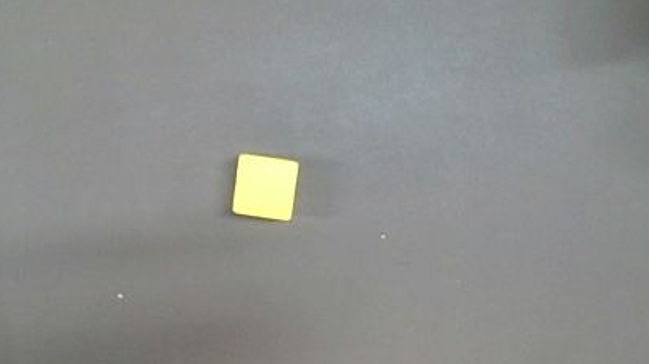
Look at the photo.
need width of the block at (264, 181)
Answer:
Approx. 5.0 cm.
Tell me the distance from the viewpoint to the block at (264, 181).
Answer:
Approx. 51.2 cm.
